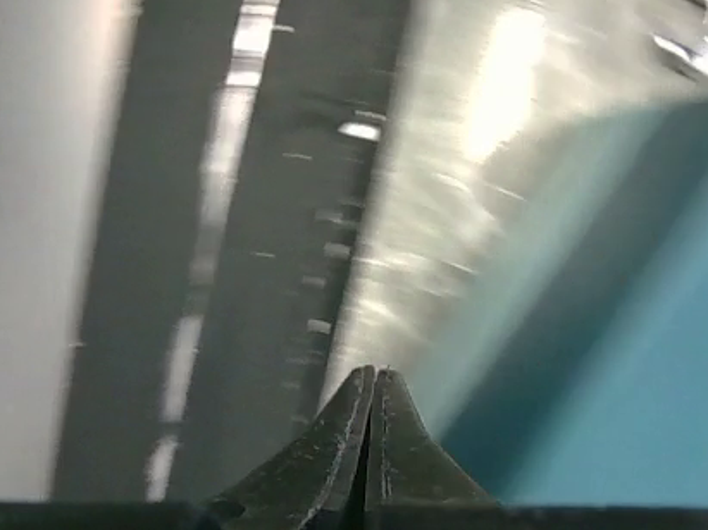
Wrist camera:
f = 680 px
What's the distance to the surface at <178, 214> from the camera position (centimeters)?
It's roughly 33.5 cm from the lens.
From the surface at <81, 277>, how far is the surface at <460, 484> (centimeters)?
Straight line: 29.5 cm.
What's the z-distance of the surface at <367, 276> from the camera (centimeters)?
34.2 cm from the camera.
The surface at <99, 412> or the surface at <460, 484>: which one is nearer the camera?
The surface at <460, 484> is the nearer one.
